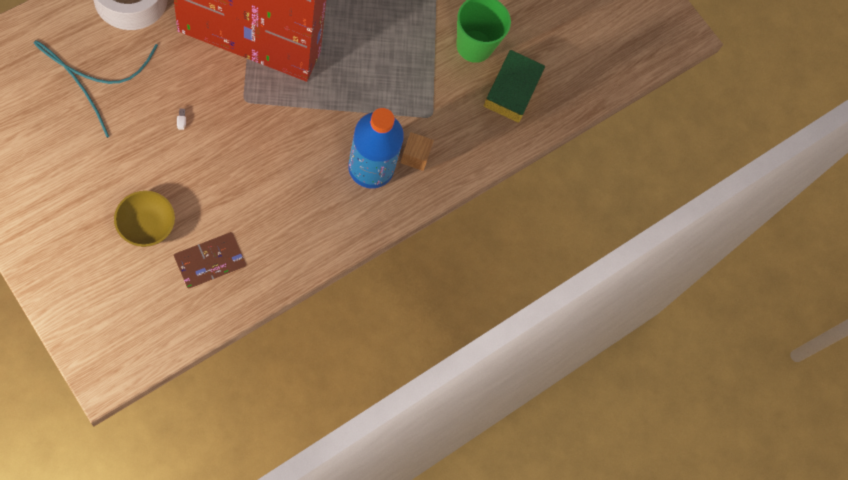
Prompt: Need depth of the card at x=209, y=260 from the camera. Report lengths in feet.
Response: 5.3 feet.

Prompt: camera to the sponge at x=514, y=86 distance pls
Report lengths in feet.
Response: 5.7 feet.

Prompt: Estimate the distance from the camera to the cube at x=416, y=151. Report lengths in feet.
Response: 5.5 feet.

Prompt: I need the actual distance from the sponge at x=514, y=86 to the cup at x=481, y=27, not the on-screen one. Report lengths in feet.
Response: 0.4 feet.

